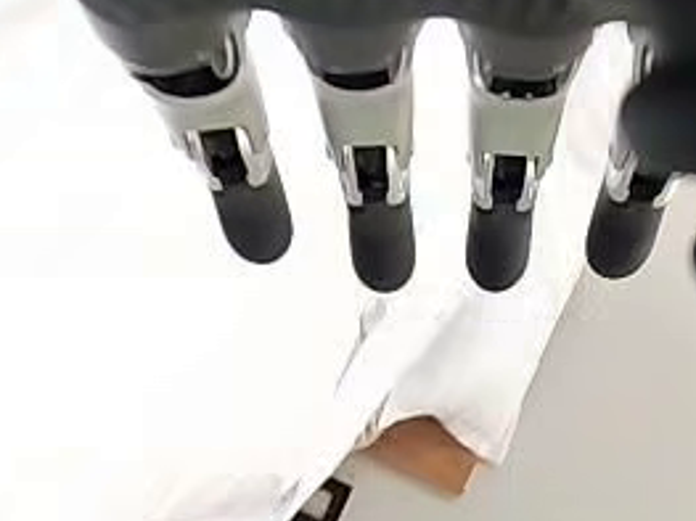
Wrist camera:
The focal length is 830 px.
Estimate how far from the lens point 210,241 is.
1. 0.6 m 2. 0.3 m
1
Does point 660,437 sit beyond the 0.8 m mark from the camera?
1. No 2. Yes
2
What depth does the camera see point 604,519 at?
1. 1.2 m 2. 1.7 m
2
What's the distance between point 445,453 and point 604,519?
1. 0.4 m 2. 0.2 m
1
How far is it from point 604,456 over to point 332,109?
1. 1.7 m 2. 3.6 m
1
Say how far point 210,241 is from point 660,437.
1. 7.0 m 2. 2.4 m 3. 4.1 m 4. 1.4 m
4
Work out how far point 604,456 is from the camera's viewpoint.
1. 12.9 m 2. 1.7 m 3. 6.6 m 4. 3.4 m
2
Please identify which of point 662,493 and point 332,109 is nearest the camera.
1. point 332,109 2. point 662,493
1
